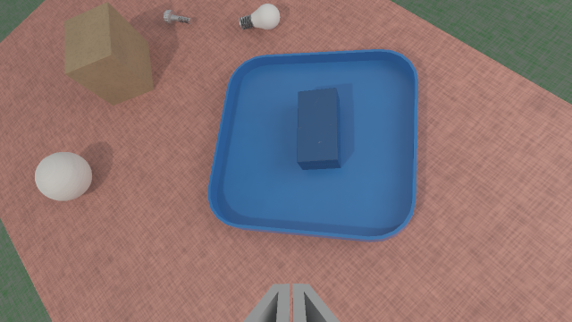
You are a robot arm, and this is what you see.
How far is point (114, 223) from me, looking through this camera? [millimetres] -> approx. 448 mm
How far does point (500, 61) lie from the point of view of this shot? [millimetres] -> approx. 1102 mm
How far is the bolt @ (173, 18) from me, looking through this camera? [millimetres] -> approx. 514 mm
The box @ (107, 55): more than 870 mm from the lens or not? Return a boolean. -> false
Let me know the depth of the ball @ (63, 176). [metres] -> approx. 0.426 m
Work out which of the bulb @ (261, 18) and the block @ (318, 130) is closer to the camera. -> the block
